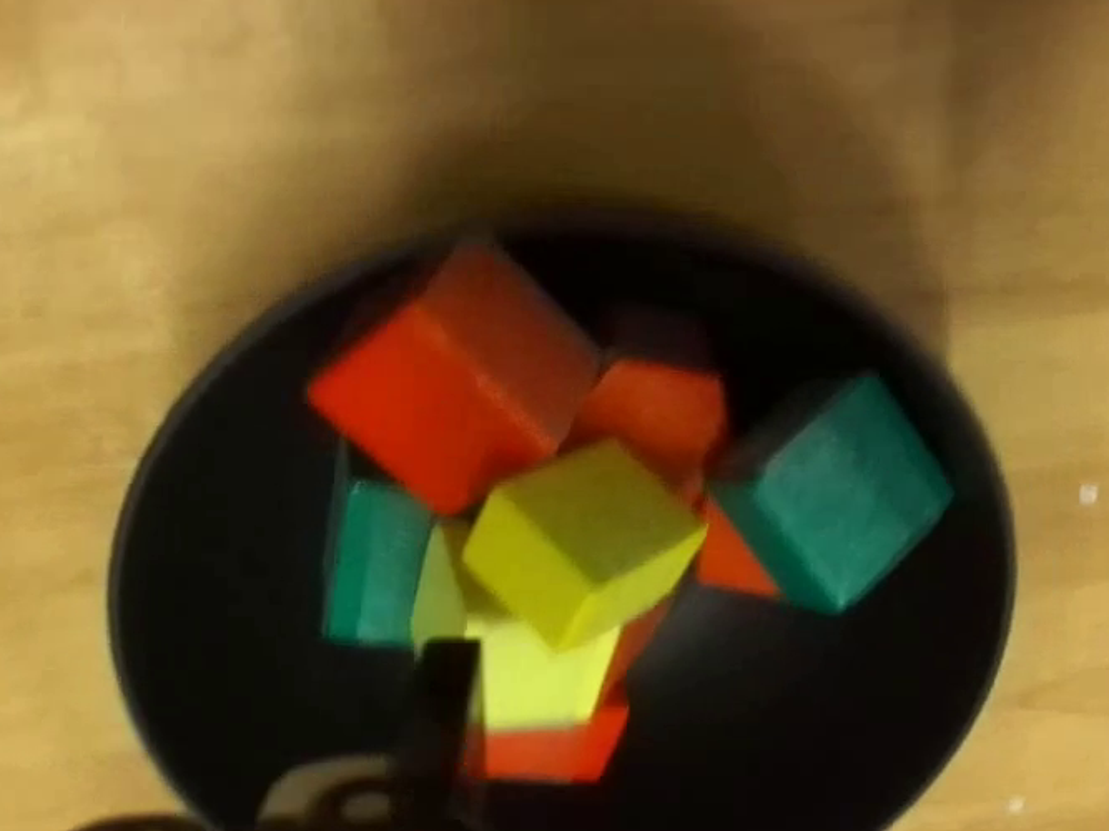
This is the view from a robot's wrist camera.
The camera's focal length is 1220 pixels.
the red block seen at (458, 381) range from camera:
215 millimeters
farther from lens, the bowl or the yellow block seen at (586, 540):
The bowl
the yellow block seen at (586, 540) breadth:
40 millimeters
the teal block seen at (842, 494) width, estimated:
39 millimeters
